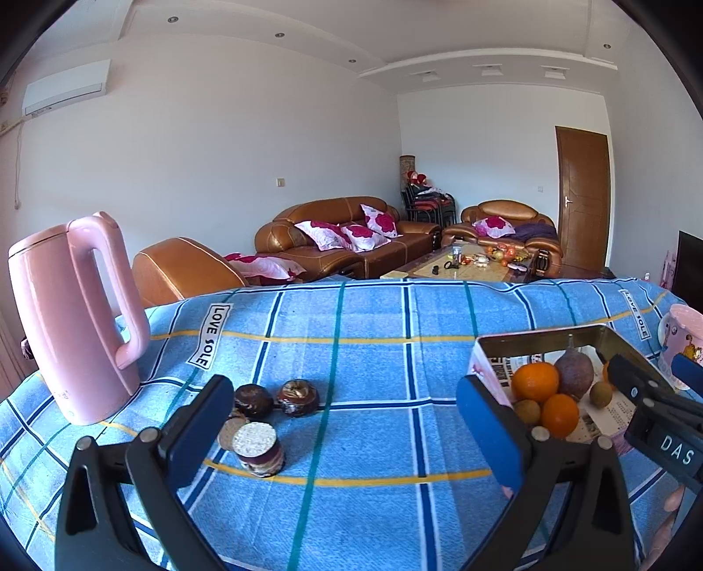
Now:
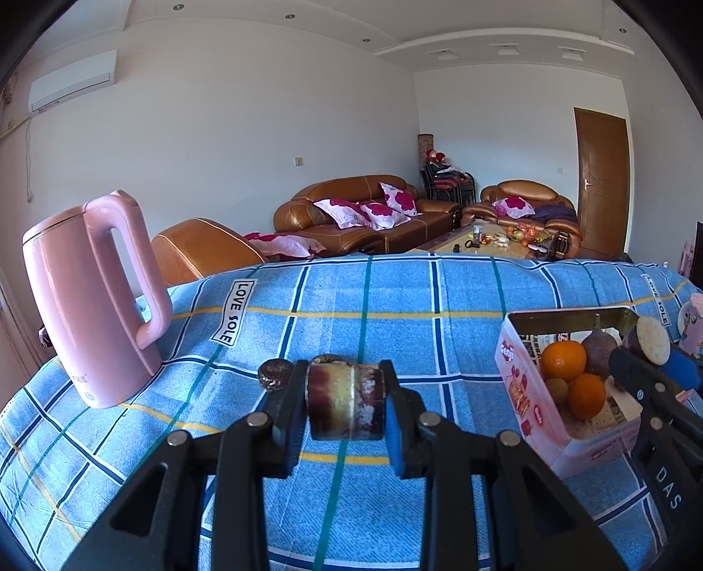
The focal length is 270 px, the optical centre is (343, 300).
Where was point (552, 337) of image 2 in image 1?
[525, 359]
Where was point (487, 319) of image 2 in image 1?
[459, 344]
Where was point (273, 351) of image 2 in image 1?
[247, 375]
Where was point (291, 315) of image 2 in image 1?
[265, 340]
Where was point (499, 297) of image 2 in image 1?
[471, 321]
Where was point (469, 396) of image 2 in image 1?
[438, 420]
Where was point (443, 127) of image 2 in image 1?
[424, 148]
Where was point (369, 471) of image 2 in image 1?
[337, 492]
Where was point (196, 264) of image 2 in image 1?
[177, 284]
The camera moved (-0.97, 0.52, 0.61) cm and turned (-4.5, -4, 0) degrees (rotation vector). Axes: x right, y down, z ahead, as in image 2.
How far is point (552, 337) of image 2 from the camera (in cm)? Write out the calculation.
In image 1: (525, 359)
Lens distortion: too large to triangulate
Estimated depth ≈ 22.3 cm
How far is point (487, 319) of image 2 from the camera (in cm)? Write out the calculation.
In image 1: (459, 344)
Lens distortion: too large to triangulate
Estimated depth ≈ 25.7 cm
